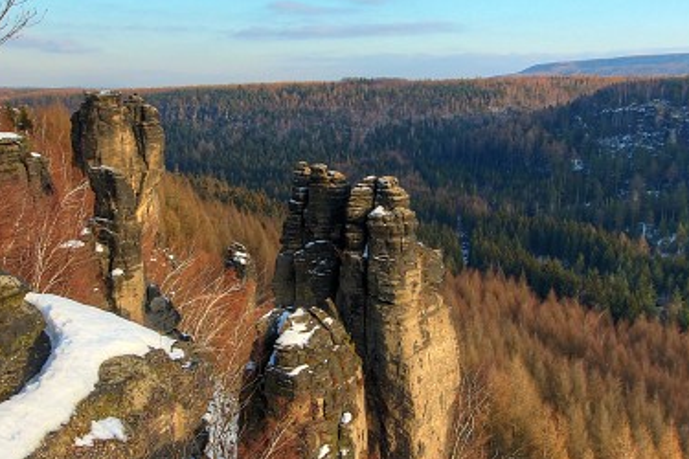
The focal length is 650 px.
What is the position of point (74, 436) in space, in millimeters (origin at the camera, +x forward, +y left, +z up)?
(8143, 3528, -2698)

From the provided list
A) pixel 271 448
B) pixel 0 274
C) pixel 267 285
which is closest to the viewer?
pixel 0 274

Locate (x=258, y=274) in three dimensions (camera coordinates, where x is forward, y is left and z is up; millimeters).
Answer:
(64823, 8981, -4709)

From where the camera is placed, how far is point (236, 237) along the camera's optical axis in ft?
245

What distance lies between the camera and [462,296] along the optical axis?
74.4m

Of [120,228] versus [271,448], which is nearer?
[271,448]

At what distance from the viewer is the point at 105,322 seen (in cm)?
1047

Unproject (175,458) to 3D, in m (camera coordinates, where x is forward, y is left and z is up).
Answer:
(9.26, 2.50, -3.36)

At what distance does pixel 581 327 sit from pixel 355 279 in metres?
50.3

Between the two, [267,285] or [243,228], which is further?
[243,228]

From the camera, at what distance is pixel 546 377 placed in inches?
2040

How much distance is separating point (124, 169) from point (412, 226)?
1923 cm

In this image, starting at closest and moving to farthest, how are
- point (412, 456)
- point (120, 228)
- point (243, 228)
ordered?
point (412, 456), point (120, 228), point (243, 228)

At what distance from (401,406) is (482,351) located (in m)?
31.1

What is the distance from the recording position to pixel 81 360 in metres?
9.19

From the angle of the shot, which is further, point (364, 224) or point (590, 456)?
point (590, 456)

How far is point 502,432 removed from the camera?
37.4 m

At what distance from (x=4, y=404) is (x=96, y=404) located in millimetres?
1152

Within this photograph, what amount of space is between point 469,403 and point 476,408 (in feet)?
2.03

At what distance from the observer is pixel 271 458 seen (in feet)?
52.1

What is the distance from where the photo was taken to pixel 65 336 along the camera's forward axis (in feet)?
31.7

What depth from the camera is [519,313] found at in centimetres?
7217

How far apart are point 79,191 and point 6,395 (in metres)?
26.0
